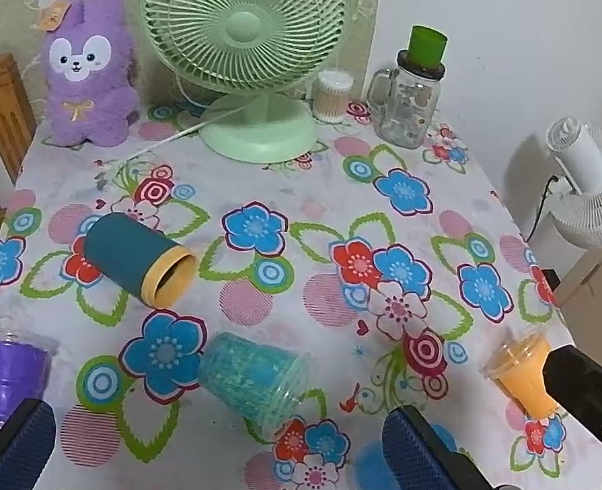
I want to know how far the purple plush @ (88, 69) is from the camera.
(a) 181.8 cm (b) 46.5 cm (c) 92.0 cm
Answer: b
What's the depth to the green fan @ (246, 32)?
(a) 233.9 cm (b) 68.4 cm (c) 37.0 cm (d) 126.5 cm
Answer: c
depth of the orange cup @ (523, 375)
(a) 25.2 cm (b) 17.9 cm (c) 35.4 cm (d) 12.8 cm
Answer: c
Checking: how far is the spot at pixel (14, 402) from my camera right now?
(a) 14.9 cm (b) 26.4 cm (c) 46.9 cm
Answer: b
